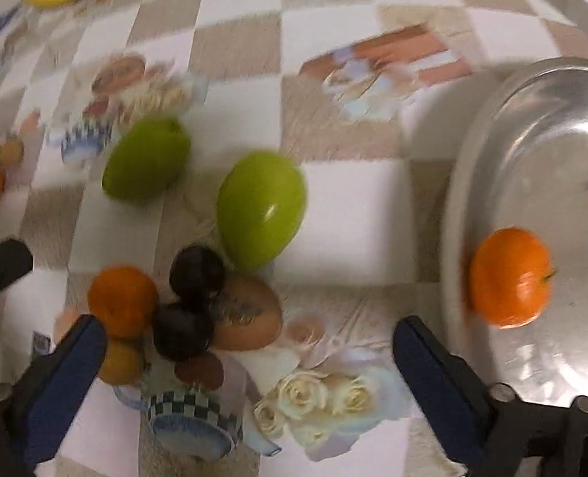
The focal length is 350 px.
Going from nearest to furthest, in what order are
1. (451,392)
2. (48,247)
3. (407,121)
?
1. (451,392)
2. (407,121)
3. (48,247)

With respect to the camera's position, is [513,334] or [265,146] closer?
[513,334]

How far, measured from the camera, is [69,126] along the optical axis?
0.738 feet

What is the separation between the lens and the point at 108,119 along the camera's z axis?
0.711 feet

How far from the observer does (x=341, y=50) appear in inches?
7.64

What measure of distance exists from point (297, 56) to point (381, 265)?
0.136m

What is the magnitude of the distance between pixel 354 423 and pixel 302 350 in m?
0.043

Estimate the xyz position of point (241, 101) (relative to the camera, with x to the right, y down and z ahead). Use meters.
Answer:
(-0.030, -0.082, 0.197)

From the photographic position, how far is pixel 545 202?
14.9 centimetres

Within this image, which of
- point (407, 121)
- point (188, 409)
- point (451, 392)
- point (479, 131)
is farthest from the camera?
point (407, 121)

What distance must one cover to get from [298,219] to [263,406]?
8.8 cm

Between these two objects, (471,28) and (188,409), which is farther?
(471,28)

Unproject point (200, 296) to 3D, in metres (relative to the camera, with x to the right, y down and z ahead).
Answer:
(-0.042, 0.027, 0.155)

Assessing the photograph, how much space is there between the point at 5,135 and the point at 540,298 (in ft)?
1.377

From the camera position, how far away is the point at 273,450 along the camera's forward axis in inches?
5.67

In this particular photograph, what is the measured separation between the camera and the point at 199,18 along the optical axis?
0.227 meters

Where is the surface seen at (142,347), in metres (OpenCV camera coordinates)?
(-0.078, 0.059, 0.167)

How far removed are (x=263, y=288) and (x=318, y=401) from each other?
60 mm

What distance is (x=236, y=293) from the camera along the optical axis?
6.63 inches

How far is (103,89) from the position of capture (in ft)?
0.748

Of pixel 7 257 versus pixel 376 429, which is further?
pixel 376 429

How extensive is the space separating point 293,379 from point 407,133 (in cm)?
13.6

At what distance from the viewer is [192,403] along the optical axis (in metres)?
0.155
